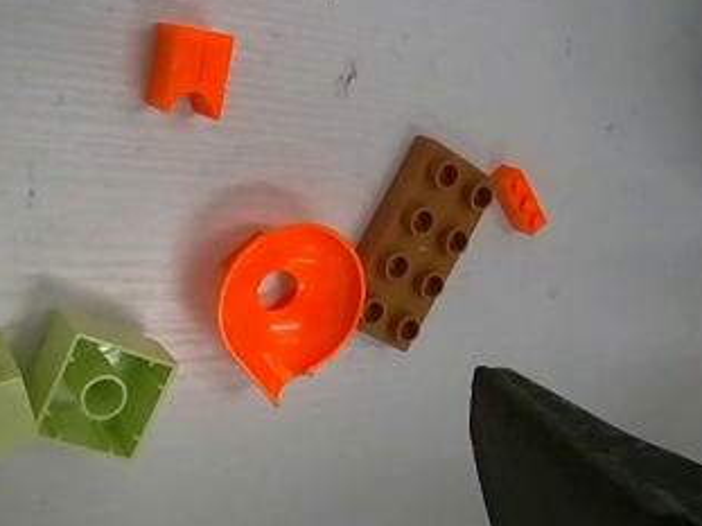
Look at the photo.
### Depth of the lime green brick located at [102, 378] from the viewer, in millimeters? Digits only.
236

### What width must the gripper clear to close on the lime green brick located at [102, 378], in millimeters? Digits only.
35

